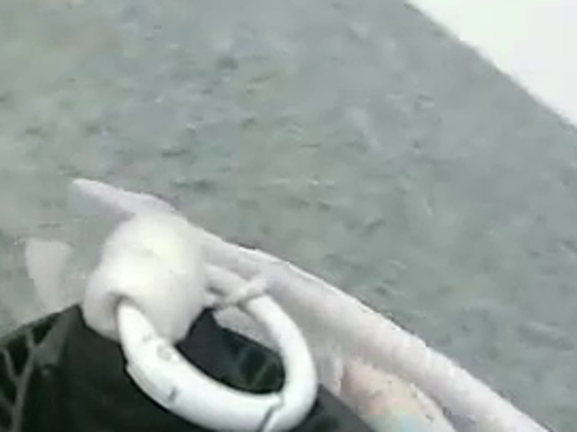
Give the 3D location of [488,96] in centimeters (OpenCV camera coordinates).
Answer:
(9.2, -5.5, 44.8)

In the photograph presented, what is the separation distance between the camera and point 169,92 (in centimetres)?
36.7

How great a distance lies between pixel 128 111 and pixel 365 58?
0.419ft

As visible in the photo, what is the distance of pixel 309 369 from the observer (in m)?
0.11

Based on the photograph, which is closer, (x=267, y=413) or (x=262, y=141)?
(x=267, y=413)

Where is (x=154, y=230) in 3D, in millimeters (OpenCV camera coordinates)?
(-16, 2, 117)

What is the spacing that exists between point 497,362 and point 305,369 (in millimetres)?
237

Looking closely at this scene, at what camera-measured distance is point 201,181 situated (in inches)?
13.43

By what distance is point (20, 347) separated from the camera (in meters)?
0.12

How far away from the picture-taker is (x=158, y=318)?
112mm

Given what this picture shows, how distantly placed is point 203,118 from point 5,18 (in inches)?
3.41

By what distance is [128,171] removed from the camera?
1.090 feet

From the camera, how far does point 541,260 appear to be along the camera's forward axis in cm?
38.3

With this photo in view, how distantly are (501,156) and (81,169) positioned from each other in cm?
18.8

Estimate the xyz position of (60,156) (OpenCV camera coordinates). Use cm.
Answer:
(-7.8, -2.0, 32.5)

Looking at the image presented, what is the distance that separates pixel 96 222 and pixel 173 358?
211 millimetres

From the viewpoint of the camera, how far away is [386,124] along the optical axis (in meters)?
0.40

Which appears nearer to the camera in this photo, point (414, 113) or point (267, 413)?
point (267, 413)

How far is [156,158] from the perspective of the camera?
0.34 m

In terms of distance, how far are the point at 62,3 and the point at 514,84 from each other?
0.22 m
